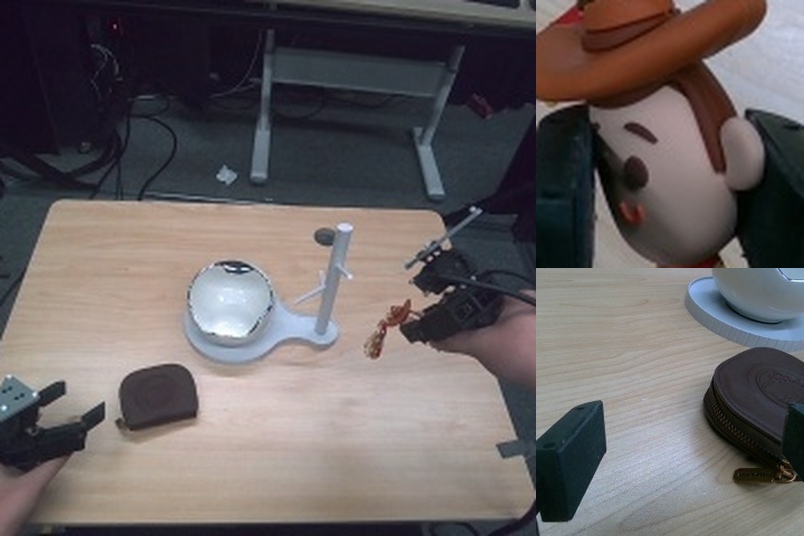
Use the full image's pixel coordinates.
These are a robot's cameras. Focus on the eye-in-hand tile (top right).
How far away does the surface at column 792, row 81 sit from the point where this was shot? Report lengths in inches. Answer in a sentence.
The surface at column 792, row 81 sits 12.7 in from the camera.

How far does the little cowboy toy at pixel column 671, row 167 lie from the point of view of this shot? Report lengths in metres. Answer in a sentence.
Along the camera's viewing axis, the little cowboy toy at pixel column 671, row 167 is 0.096 m out.

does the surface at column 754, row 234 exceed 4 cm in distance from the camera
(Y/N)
Y

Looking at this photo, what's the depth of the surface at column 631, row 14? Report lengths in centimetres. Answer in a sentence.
Seen from the camera, the surface at column 631, row 14 lies at a depth of 9.4 cm.

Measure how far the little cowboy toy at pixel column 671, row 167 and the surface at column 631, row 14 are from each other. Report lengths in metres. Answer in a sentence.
The segment joining the little cowboy toy at pixel column 671, row 167 and the surface at column 631, row 14 has a length of 0.026 m.

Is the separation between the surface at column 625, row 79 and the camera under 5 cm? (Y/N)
N

